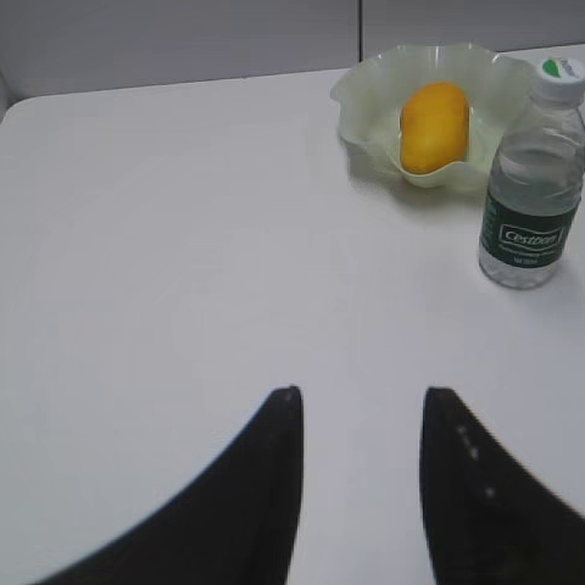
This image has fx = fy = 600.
Edge to edge, how wide is the bottle at (535,182)? In centimeters, please. Digits only.
5.7
If I'm looking through this camera, how far away is the bottle at (535,182)? In centimeters, please. Digits only.
38.7
